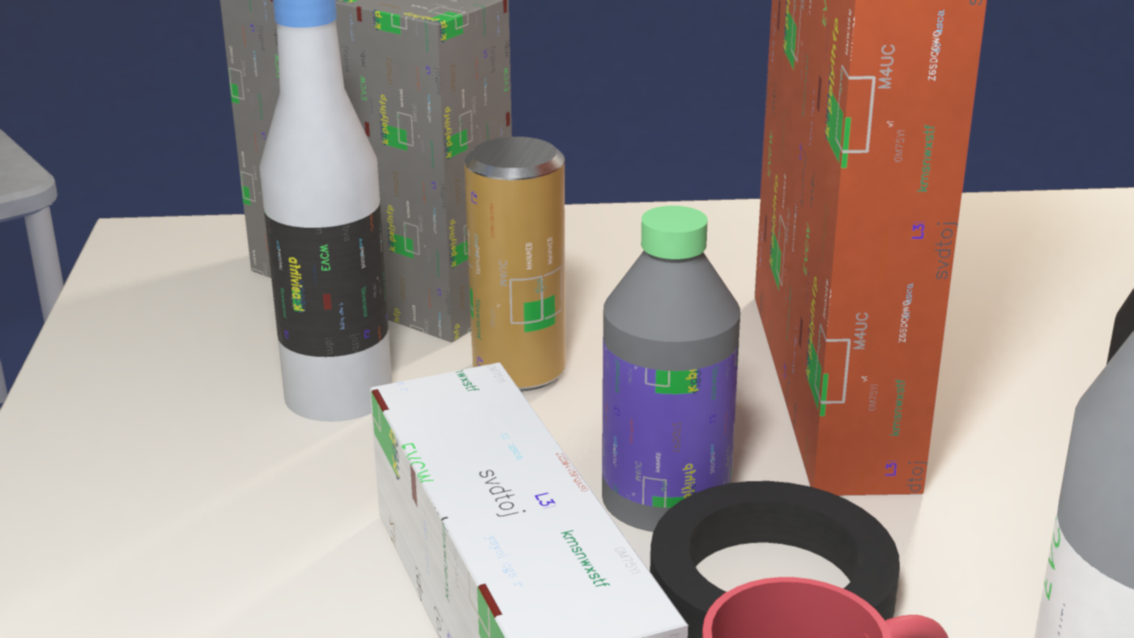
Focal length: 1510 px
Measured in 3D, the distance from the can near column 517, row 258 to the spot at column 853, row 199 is 200 millimetres.
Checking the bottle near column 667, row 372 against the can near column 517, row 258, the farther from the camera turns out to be the can.
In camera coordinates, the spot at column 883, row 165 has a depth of 670 millimetres.
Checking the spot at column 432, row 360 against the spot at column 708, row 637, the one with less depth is the spot at column 708, row 637.
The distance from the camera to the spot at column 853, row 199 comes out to 678 millimetres.
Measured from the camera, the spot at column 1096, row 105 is 3204 millimetres away.
